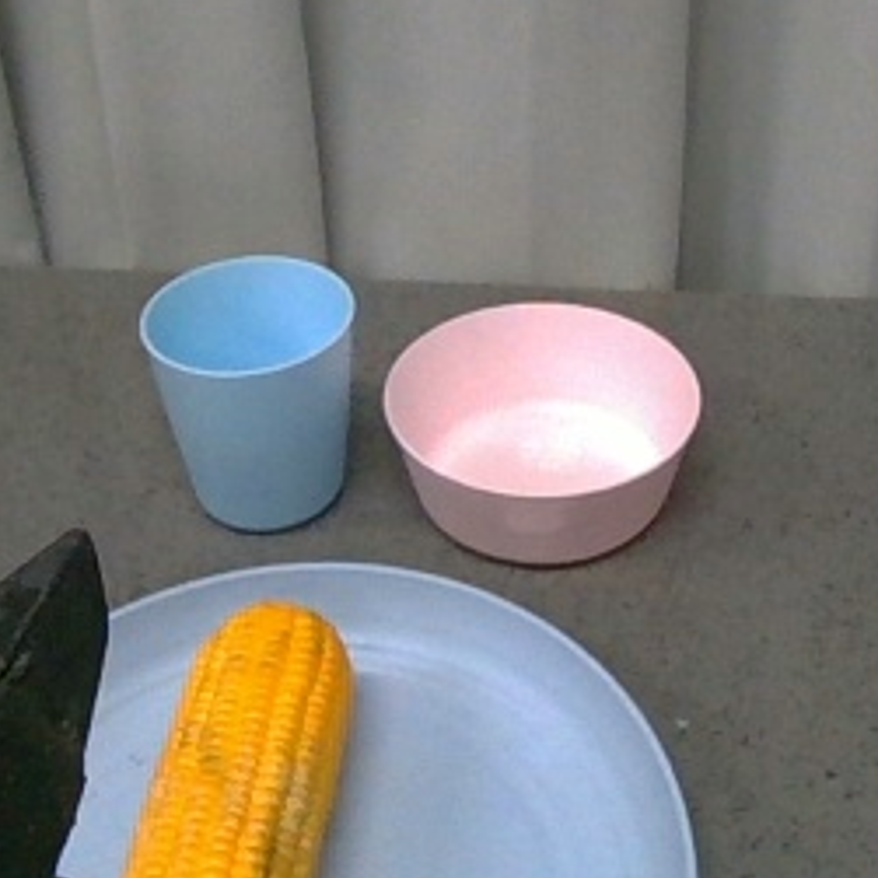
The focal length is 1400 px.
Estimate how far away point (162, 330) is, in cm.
52.0
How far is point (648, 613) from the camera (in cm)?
49.7
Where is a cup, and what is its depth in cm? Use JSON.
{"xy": [250, 390], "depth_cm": 48.5}
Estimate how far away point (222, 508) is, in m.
0.53
